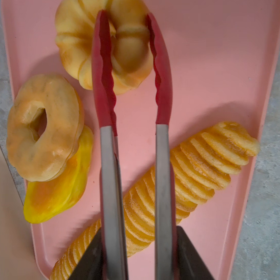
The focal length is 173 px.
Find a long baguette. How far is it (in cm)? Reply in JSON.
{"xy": [203, 164], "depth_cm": 15.8}
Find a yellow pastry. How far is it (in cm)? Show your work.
Position in the image: (57, 196)
Opposite edges: (25, 219), (91, 153)
Size in pixels = √((91 - 25)² + (219 - 153)²) = 93 px
True size ≈ 10.8 cm
Distance from the camera = focal length · true size / size in pixels = 173 · 10.8 / 93 = 20.1 cm
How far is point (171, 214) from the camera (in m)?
0.080
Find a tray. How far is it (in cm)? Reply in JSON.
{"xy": [209, 52], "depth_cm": 16.2}
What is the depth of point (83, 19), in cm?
13.3
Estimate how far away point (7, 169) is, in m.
0.250
